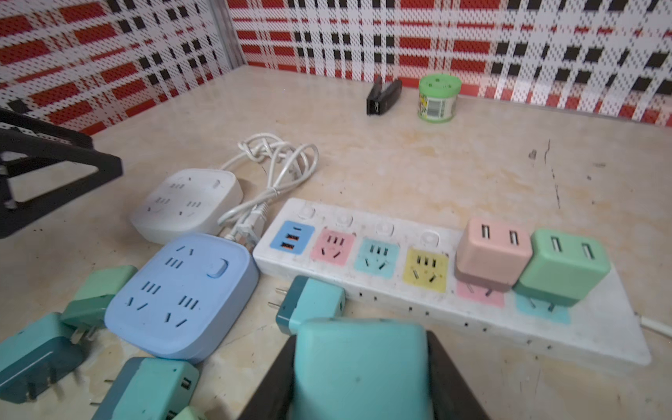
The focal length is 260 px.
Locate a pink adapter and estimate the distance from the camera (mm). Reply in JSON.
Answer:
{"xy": [494, 253], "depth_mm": 170}

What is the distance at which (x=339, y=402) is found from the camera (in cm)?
7.4

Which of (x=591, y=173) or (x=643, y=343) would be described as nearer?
(x=643, y=343)

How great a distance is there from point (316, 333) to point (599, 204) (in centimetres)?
36.0

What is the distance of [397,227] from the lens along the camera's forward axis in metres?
0.249

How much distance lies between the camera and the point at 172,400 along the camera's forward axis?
0.609 feet

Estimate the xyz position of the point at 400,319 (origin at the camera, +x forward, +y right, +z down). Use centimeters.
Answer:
(22.1, 5.5, 8.6)

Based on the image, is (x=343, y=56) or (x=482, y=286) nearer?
(x=482, y=286)

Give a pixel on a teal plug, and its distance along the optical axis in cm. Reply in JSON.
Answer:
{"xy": [362, 363], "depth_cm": 7.6}

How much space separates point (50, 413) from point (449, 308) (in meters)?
0.303

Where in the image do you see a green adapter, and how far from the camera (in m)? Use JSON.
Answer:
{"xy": [562, 268], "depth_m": 0.157}

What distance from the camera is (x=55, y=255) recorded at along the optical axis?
1.073 feet

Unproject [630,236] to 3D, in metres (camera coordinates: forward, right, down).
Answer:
(0.240, 0.295, 0.025)

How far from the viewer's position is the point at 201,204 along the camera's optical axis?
30.8cm

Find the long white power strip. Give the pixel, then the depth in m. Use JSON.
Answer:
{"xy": [381, 287], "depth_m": 0.210}

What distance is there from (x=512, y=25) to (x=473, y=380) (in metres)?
0.534

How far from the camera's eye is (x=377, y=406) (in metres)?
0.073

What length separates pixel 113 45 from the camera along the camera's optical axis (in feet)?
1.898

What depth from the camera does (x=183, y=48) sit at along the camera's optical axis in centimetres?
68.8

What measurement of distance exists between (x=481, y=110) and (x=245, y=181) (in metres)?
0.409
